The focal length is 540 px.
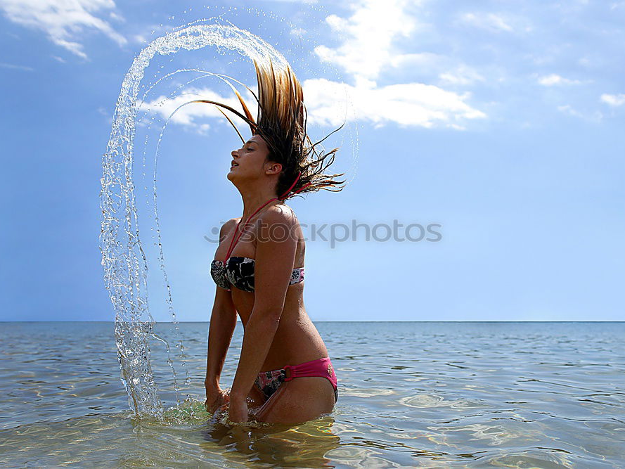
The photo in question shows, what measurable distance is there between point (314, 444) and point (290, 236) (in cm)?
133

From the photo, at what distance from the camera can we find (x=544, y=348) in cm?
1583

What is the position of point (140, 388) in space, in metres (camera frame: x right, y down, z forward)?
(-1.52, 1.36, 4.79)

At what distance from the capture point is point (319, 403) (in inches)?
143

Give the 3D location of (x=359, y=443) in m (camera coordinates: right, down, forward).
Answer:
(0.32, 1.40, 3.61)

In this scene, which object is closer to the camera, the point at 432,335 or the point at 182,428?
the point at 182,428

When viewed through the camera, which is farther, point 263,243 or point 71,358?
point 71,358

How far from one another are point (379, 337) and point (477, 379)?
17680 mm

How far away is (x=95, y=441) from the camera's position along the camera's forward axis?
3.73 metres

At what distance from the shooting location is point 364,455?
3.35m

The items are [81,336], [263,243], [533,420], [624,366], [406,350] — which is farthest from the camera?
[81,336]

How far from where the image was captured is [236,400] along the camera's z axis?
3.37 metres

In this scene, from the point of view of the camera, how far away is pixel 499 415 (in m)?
4.70

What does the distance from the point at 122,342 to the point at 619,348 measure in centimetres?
1657

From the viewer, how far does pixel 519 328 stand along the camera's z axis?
61.2 m

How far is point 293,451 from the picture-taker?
10.6 ft

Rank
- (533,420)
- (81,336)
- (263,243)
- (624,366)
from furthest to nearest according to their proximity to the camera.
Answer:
(81,336), (624,366), (533,420), (263,243)

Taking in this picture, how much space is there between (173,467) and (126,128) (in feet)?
9.93

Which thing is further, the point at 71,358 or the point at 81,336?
the point at 81,336

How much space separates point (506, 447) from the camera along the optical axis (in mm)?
3583

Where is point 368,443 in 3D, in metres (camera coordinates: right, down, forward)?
(0.38, 1.42, 3.64)

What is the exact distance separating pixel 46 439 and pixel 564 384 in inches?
239

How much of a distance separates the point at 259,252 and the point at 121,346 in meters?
2.02
